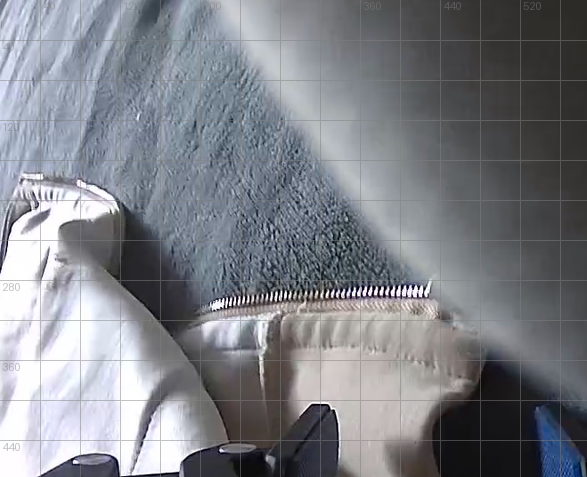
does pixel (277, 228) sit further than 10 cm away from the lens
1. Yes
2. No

1

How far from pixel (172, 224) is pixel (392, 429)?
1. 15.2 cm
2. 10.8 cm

1

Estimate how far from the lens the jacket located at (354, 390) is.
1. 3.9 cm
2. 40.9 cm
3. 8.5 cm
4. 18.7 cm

4

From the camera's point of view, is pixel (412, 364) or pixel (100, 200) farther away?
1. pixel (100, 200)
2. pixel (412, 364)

1

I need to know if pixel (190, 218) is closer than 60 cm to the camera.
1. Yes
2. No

1

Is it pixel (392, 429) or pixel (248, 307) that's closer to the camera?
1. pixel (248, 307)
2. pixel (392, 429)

2

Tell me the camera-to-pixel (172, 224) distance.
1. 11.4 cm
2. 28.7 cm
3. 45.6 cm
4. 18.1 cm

2

